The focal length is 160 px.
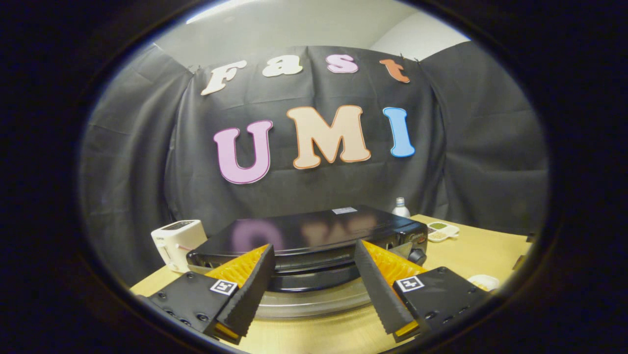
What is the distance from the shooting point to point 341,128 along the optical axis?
685 millimetres

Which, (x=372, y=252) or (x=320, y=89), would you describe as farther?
(x=320, y=89)

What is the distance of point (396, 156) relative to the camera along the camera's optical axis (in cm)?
72.8

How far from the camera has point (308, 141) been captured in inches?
26.37

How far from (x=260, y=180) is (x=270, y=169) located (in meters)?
0.069

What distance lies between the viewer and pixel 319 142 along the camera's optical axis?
676 millimetres

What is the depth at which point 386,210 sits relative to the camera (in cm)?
73.3

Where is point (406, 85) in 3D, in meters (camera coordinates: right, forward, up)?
(0.583, 0.726, 0.729)

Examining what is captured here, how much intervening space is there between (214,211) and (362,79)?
43.56 inches

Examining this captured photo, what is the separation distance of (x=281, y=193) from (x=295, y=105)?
1.522 ft

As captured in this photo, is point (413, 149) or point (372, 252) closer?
point (372, 252)

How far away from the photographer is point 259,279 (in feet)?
0.293

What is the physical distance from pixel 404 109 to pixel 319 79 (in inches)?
20.02

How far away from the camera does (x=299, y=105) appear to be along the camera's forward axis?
2.168 feet

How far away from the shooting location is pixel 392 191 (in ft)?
2.419

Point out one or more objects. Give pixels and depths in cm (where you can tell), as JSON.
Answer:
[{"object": "wooden table", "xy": [485, 250]}, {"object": "divided white tray", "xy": [443, 231], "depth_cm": 41.2}, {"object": "black toaster oven", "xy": [314, 231]}, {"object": "white pop-up toaster", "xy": [177, 242]}, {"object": "curved silver bar", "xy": [314, 303]}, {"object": "small white dish", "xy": [483, 281]}]

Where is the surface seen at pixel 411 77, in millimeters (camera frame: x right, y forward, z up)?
(663, 725, 844)

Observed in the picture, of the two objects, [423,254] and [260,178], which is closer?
[423,254]
